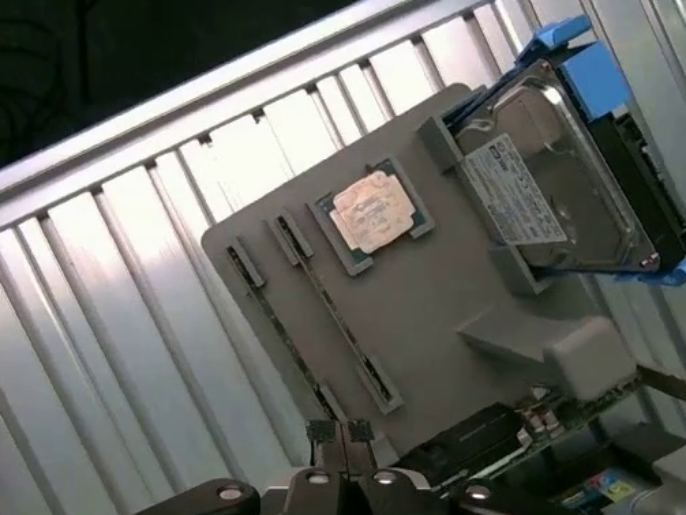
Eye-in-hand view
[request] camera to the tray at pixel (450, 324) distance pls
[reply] 0.362 meters
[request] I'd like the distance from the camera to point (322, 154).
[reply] 0.365 meters
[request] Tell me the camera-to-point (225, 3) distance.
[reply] 1.157 meters
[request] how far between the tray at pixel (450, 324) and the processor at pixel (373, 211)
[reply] 0.093 meters
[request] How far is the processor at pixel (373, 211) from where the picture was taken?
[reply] 0.346 meters
